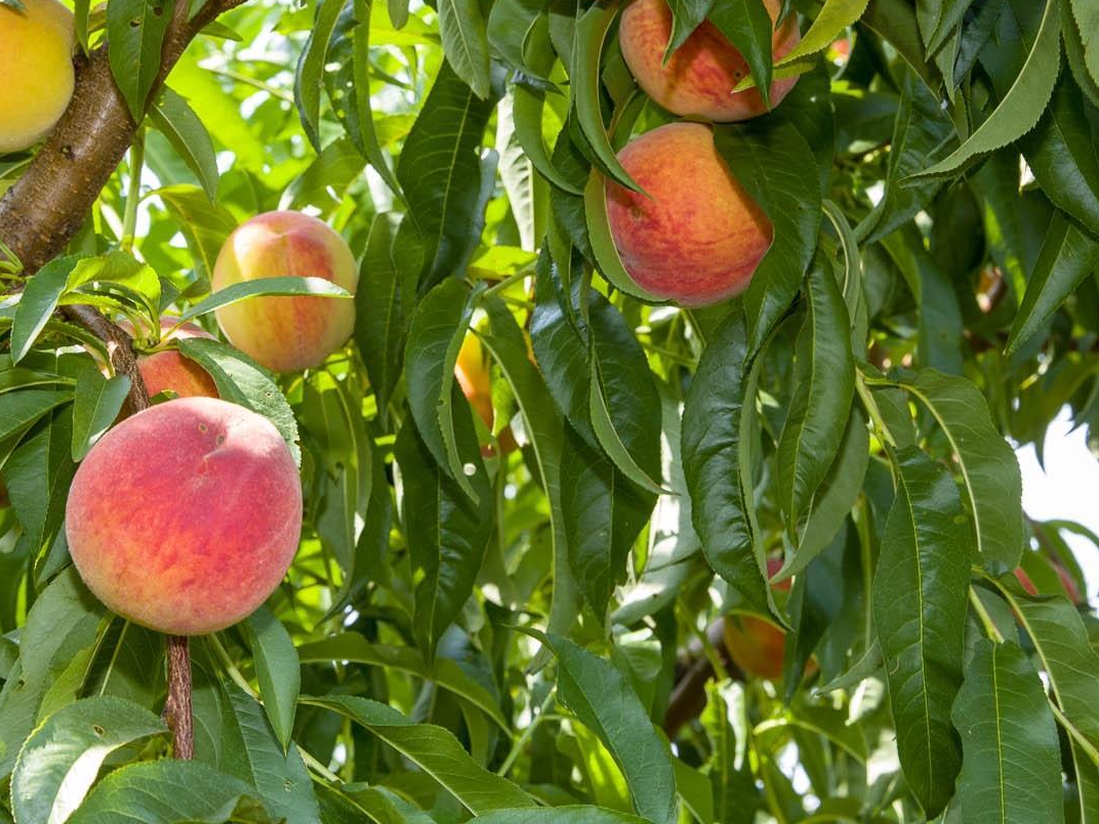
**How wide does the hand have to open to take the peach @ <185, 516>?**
0.072 m wide.

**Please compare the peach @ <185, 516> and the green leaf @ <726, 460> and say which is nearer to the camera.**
It's the peach.

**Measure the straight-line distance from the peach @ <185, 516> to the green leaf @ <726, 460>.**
Roughly 0.219 m.

